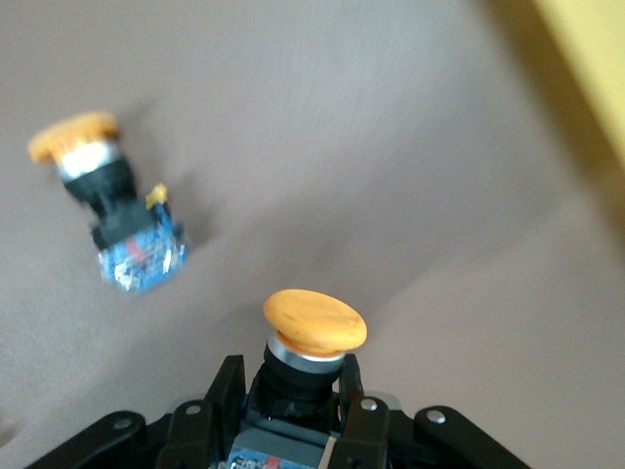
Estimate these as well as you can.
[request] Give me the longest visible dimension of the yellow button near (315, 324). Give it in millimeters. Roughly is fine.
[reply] That's around 36 mm.
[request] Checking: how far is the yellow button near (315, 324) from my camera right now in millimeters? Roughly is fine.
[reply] 126 mm.
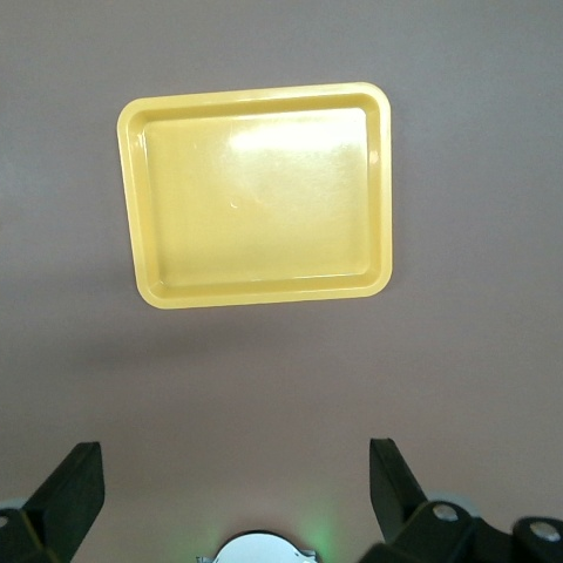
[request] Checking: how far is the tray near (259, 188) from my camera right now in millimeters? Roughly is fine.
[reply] 589 mm.
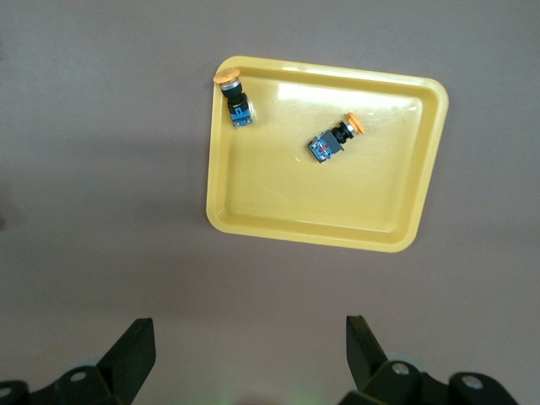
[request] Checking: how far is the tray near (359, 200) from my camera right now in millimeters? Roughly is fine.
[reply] 526 mm.
